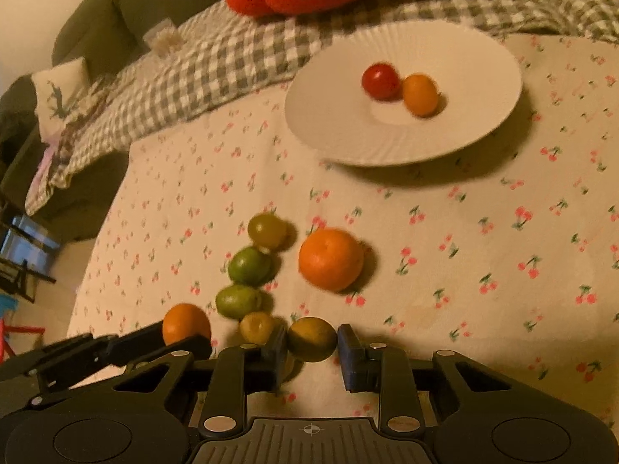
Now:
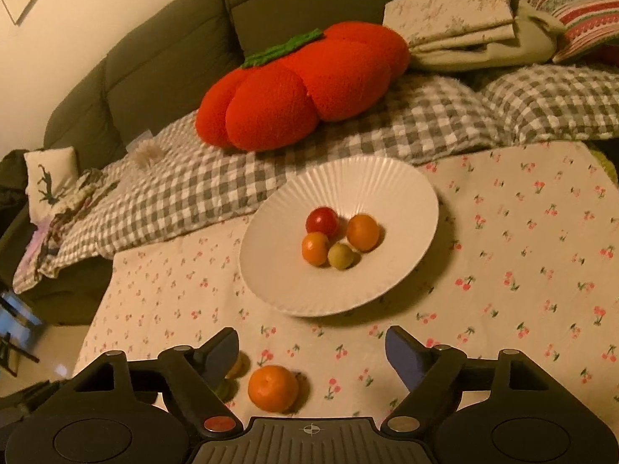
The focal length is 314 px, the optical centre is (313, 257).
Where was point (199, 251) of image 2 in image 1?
[230, 122]
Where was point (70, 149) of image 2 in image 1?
[80, 59]
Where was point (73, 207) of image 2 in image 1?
[86, 113]
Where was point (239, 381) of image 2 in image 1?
[283, 256]
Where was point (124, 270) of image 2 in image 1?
[142, 158]
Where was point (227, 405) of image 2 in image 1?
[267, 286]
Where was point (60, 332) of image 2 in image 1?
[77, 248]
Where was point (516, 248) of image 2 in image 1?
[597, 131]
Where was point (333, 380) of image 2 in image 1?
[406, 249]
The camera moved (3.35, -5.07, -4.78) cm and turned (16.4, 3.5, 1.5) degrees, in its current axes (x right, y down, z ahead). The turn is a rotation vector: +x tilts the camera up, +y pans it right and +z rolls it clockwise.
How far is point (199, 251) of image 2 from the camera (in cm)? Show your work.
Match in image 1: (230, 122)
Lens distortion: too large to triangulate
Estimated depth ~ 44.7 cm
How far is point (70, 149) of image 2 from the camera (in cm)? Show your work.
Match in image 1: (80, 59)
Lens distortion: too large to triangulate
Estimated depth ~ 93.9 cm
